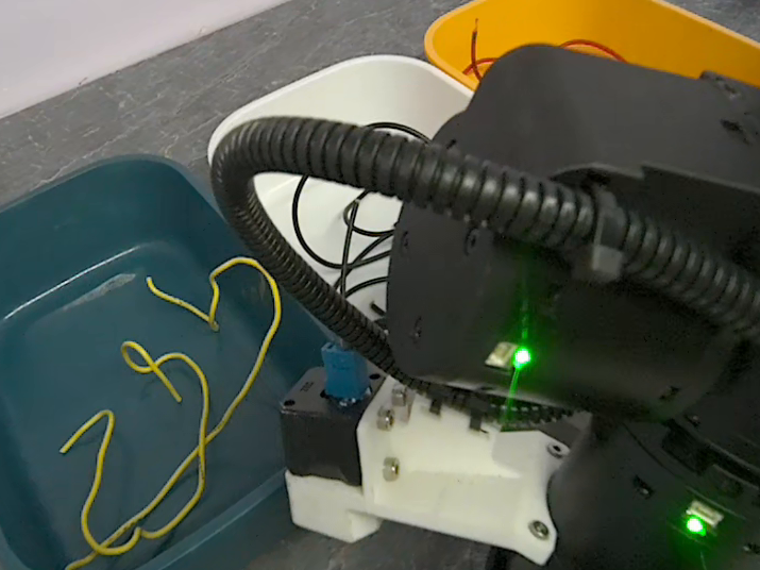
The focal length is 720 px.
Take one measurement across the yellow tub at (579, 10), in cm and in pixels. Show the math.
Real size ≈ 19.3 cm
Opposite edges: (427, 31), (729, 30)
Size in the image = √((729 − 427)² + (31 − 30)²) = 302 px
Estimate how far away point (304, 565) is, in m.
0.330
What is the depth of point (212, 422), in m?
0.383
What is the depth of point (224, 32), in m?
0.672
